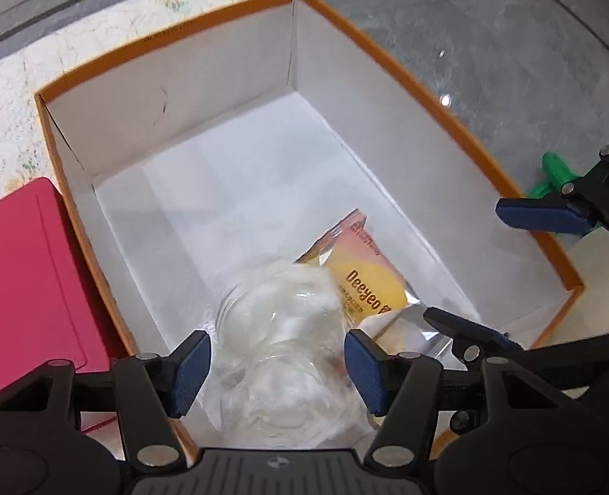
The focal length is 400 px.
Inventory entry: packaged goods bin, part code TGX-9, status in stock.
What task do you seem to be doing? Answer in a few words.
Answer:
Picking or placing packaged items
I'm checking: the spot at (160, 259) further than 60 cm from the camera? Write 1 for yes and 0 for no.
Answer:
0
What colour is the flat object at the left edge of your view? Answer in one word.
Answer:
Red
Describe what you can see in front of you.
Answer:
I'm looking down into an open, pale-lined container that holds a clear plastic package with something white inside and a shiny printed packet. Black gripper parts with dark blue pads reach in from the bottom and right of the view. Outside the container there is a flat, reddish object on one side and a grey surface on the other.
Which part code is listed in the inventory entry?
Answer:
TGX-9
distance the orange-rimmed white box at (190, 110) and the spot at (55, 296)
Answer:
20.2 cm
